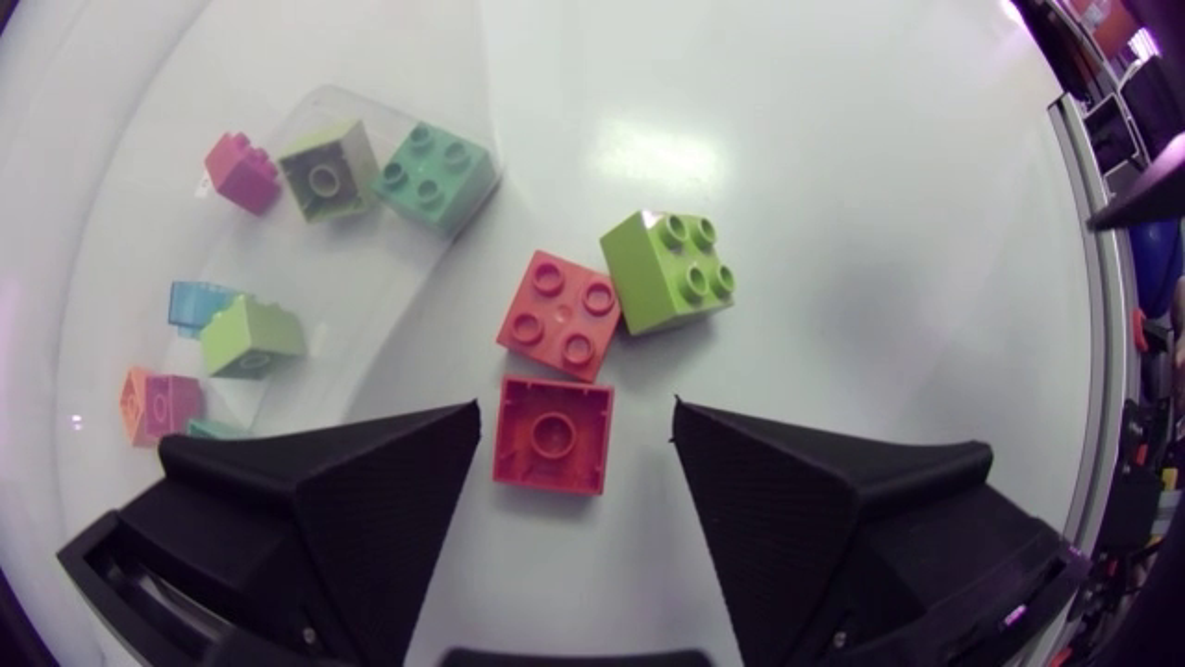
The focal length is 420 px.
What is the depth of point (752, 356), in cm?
13.7
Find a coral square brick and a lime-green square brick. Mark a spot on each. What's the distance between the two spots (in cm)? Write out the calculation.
Coral square brick: at (560, 315), depth ≈ 12.4 cm
Lime-green square brick: at (667, 271), depth ≈ 11.1 cm
Difference across the image ≈ 3.2 cm
Depth difference = 12.4 - 11.1 = 1.3 cm
Distance = √(difference across the image² + depth difference²) = √(3.2² + 1.3²) = 3.5 cm
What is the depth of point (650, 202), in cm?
15.1
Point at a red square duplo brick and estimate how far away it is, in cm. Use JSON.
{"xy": [552, 436], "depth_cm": 11.9}
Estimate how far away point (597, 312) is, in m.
0.121
